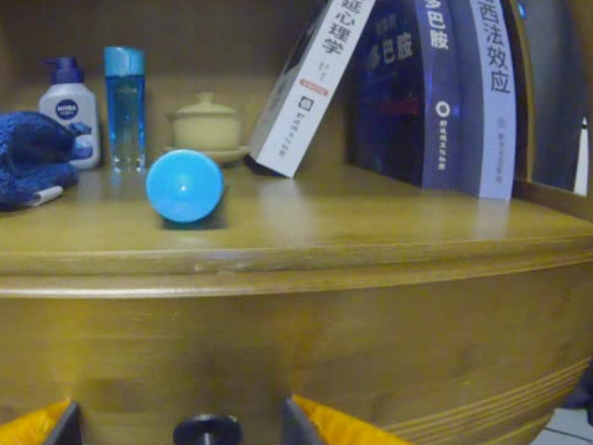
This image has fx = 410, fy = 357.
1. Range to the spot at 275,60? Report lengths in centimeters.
46.4 centimeters
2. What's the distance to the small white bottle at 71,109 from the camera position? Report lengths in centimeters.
34.1 centimeters
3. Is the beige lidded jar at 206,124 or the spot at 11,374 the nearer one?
the spot at 11,374
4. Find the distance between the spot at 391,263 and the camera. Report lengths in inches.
6.1 inches
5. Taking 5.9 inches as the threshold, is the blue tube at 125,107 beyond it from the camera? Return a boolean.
true
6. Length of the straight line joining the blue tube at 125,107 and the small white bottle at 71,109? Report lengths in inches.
2.3 inches
